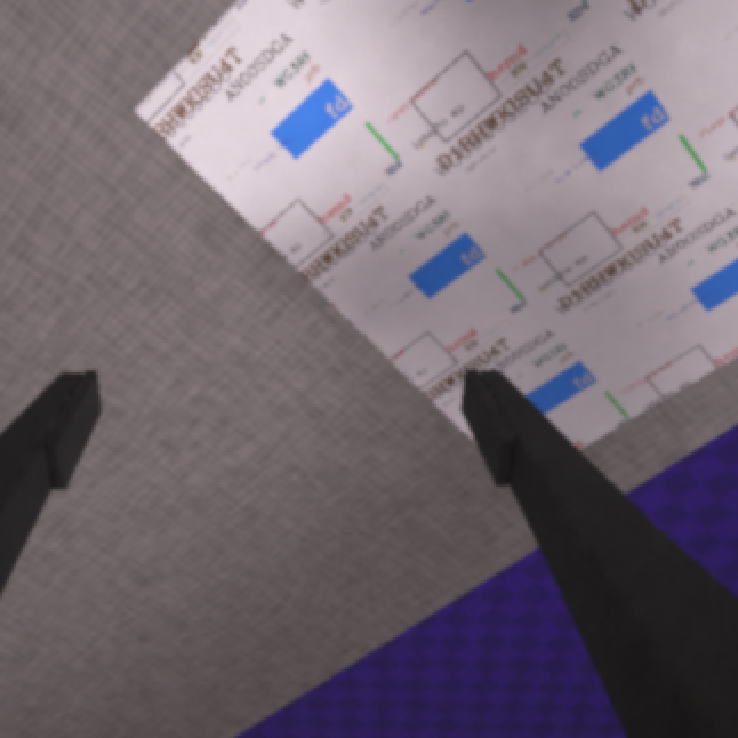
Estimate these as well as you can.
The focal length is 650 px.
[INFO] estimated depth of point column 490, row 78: 0.15 m
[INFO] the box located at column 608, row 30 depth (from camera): 0.15 m
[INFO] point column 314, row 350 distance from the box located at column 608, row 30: 0.15 m
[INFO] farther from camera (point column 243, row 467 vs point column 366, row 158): Point column 243, row 467
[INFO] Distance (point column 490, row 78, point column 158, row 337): 0.16 m
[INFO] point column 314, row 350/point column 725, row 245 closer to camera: Point column 725, row 245
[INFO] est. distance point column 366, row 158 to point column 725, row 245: 0.10 m
